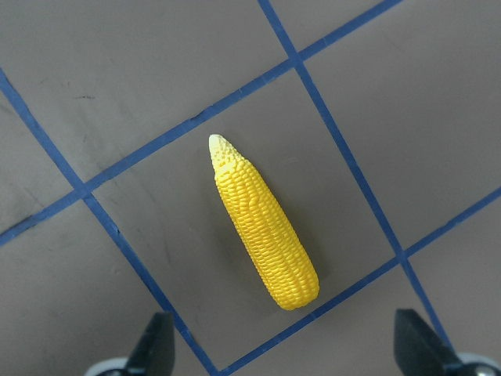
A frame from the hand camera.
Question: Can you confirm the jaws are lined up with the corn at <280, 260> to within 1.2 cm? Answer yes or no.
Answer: no

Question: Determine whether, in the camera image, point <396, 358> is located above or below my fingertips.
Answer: below

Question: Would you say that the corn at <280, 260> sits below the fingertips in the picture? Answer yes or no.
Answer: no

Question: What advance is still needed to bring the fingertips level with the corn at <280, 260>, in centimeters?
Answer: 16.7 cm

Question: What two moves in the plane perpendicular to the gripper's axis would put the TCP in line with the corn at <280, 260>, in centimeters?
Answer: right 1.3 cm; down 2.5 cm

